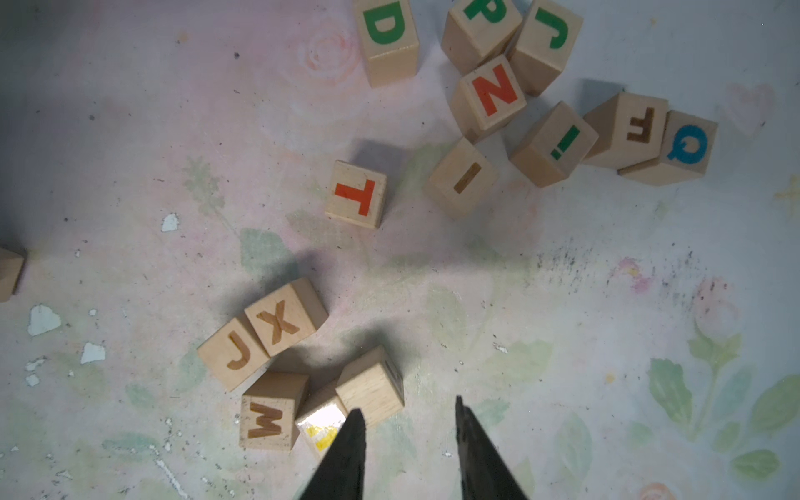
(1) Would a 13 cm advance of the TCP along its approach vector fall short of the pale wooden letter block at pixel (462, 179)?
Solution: No
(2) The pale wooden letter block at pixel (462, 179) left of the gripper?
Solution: No
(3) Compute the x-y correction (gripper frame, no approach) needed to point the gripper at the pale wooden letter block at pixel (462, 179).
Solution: 2.9 cm right, then 5.3 cm up
